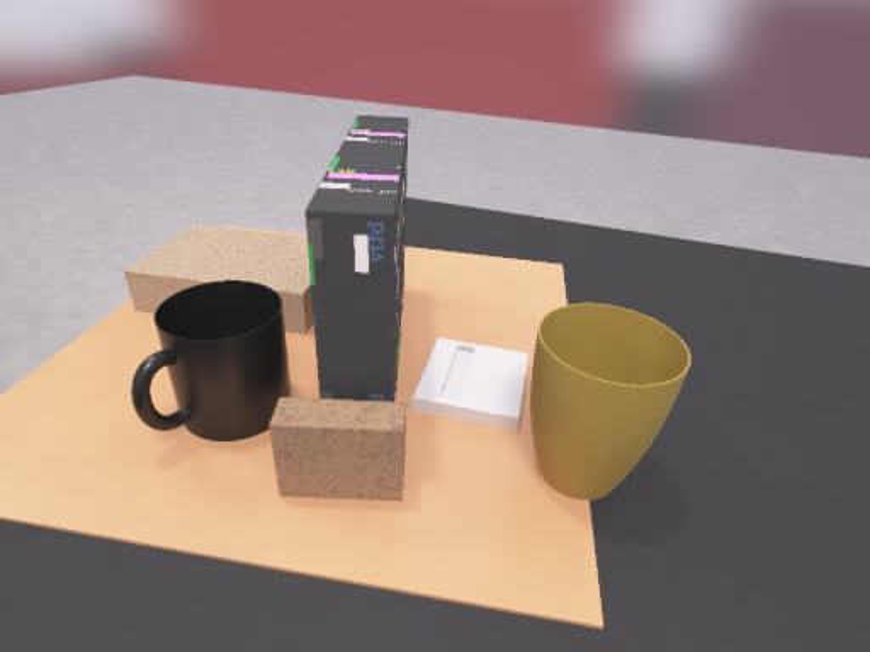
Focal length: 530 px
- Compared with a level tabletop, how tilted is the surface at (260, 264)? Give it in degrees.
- 0 degrees
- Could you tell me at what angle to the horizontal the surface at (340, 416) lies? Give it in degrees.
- 0 degrees
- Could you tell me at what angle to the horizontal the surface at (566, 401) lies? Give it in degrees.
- 87 degrees
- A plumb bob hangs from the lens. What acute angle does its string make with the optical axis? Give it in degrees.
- 58 degrees
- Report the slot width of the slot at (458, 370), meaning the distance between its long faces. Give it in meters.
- 0.015 metres
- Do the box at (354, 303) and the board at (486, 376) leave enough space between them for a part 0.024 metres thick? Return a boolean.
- false
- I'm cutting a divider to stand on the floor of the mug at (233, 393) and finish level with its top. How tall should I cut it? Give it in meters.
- 0.077 metres
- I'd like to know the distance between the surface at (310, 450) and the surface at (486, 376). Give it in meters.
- 0.158 metres
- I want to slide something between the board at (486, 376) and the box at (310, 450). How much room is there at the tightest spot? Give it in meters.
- 0.058 metres
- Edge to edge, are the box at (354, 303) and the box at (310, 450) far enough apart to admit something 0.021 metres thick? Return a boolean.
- false
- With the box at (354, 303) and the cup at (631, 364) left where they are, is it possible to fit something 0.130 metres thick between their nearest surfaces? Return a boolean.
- false
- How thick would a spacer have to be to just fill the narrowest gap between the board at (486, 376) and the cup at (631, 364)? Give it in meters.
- 0.019 metres
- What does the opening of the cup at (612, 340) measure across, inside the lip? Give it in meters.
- 0.079 metres
